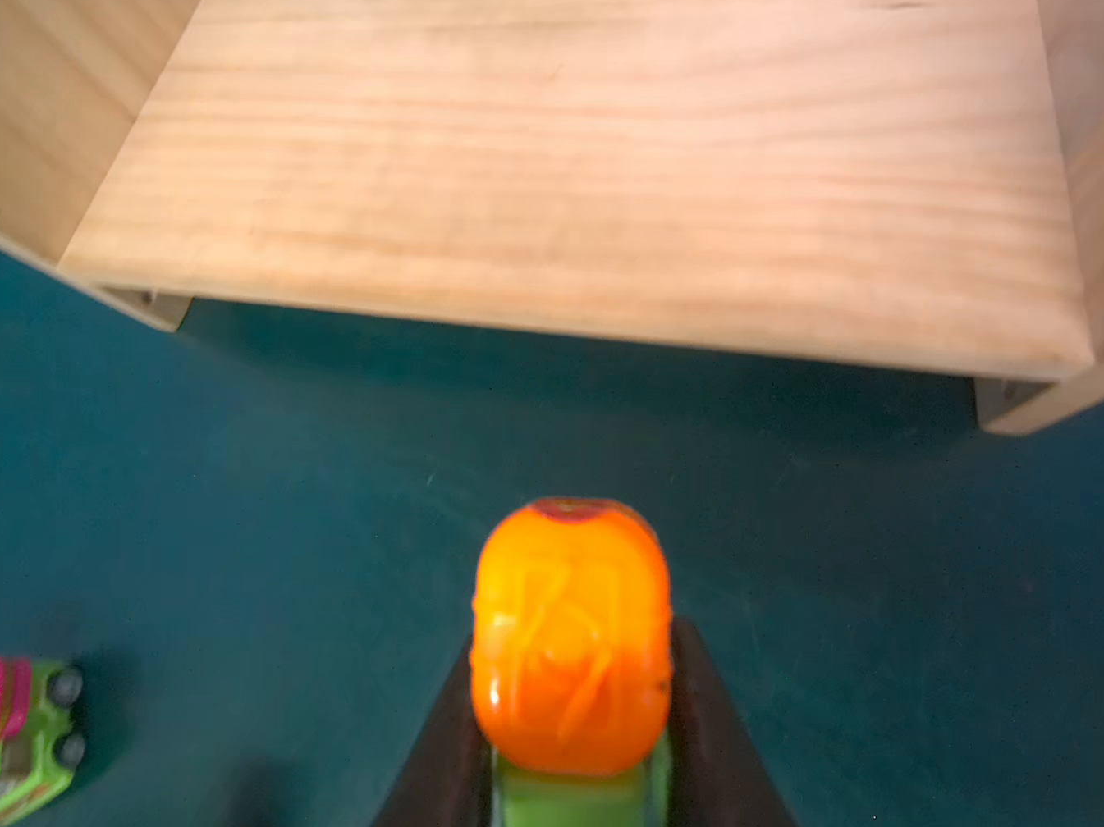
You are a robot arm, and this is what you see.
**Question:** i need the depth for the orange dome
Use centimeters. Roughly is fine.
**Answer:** about 7 centimetres

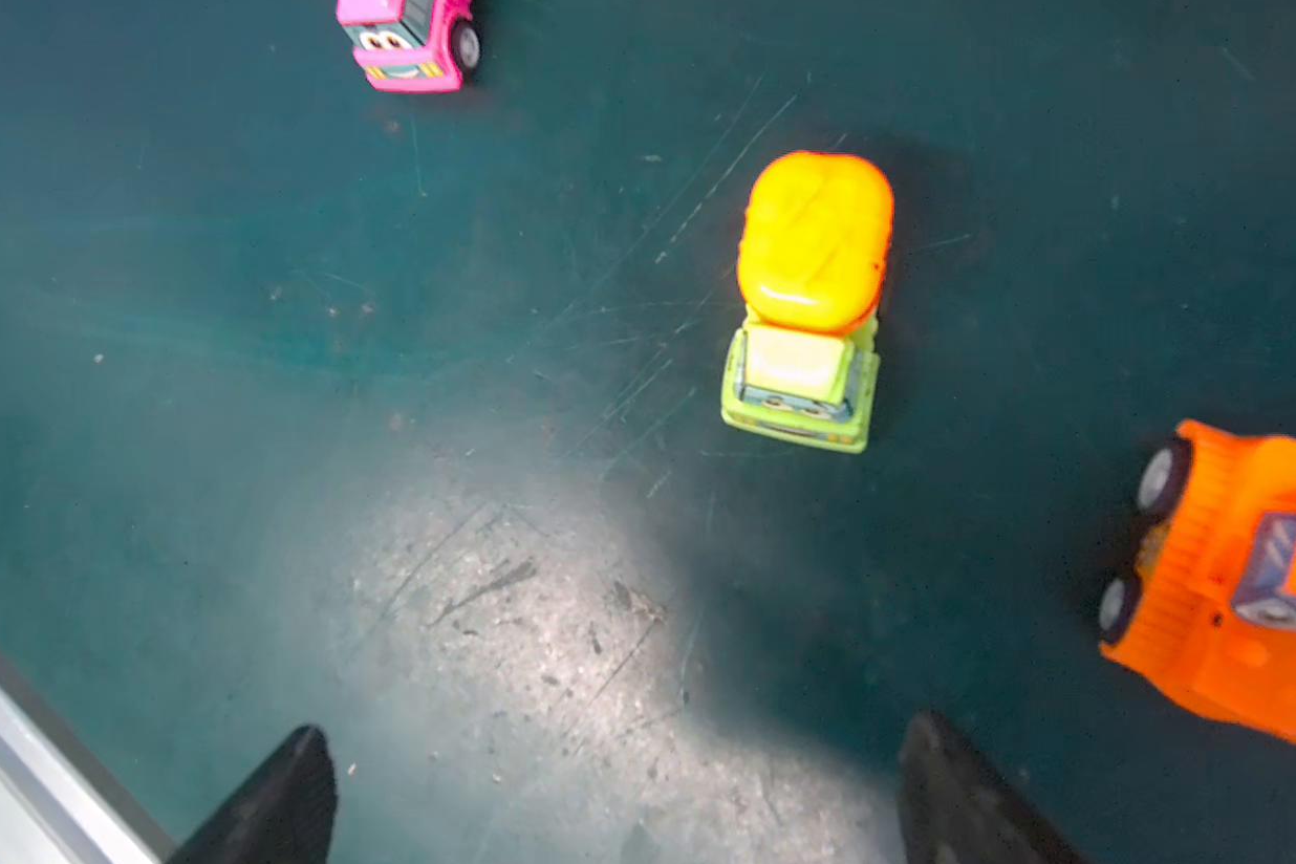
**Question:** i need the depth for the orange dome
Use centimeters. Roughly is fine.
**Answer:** about 12 centimetres

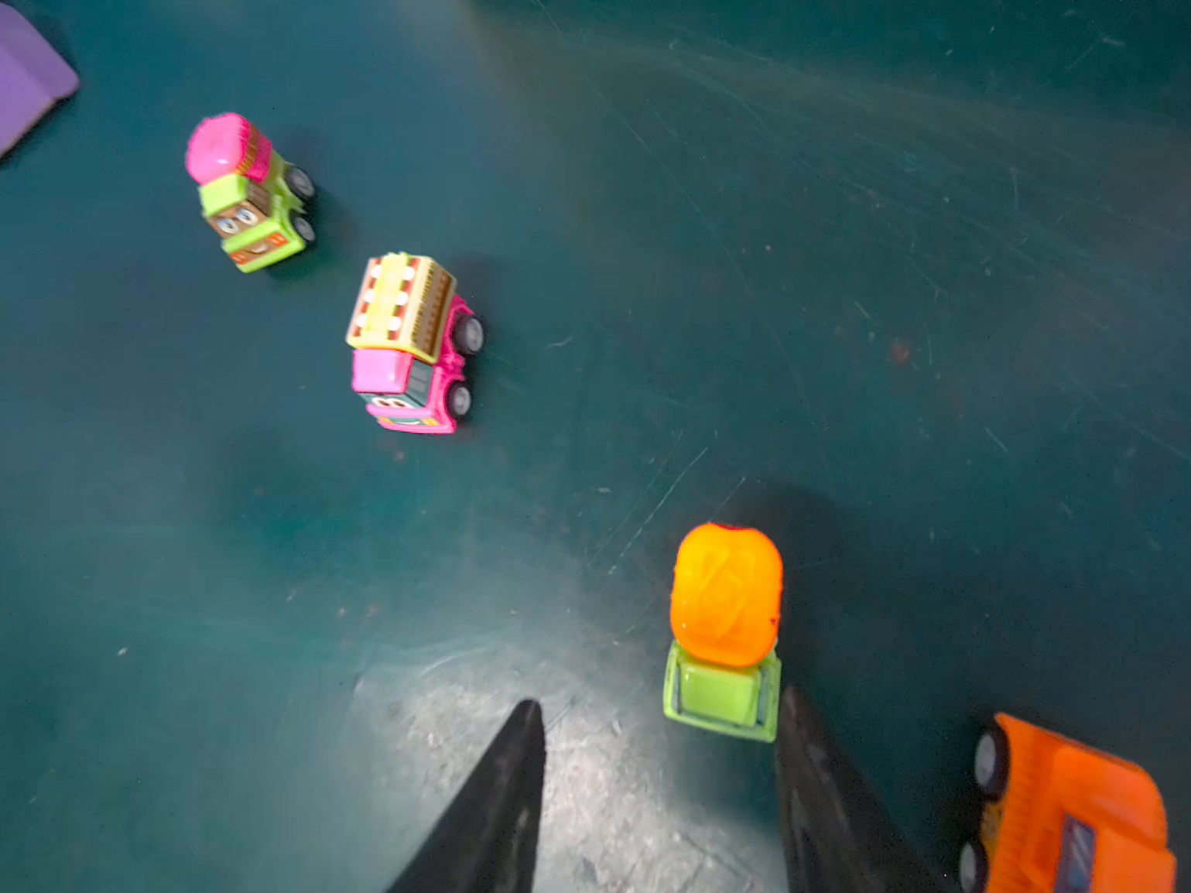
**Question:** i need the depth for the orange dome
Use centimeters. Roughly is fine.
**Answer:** about 12 centimetres

